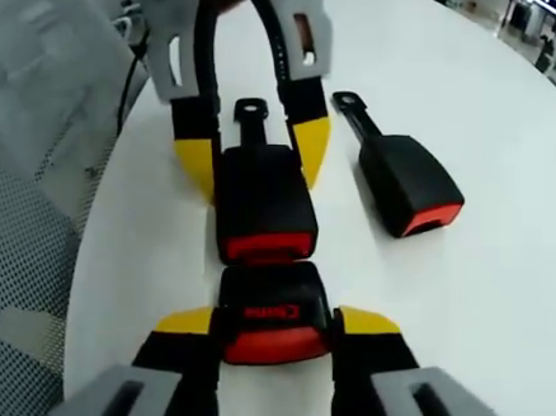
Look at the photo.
The depth gap between the point at x=325, y=329 and the farther point at x=85, y=234 is 0.043 m.
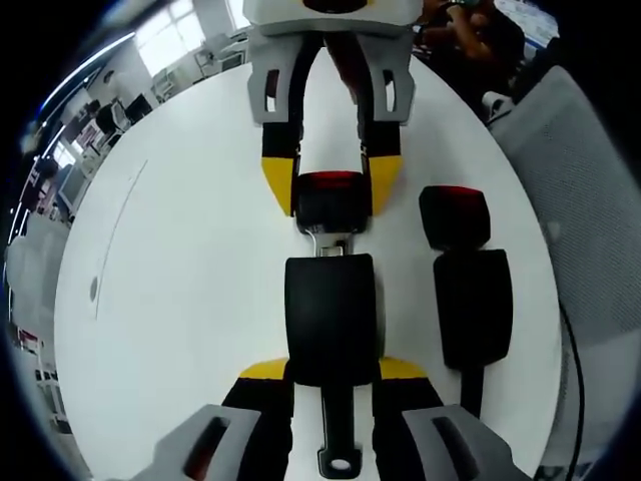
The depth gap between the point at x=410, y=374 and the farther point at x=430, y=170 is 0.097 m.
